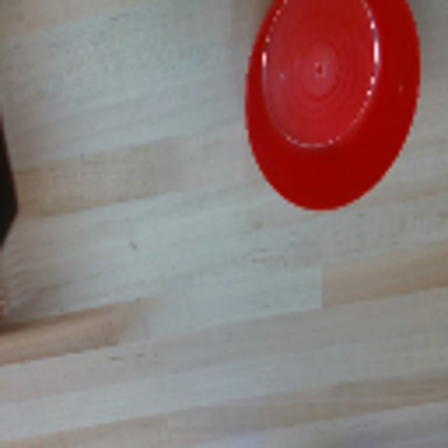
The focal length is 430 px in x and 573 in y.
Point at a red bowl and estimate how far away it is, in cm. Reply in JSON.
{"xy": [334, 89], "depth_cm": 33.8}
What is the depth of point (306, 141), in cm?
35.2
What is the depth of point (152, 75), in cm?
32.8
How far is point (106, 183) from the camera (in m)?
0.357
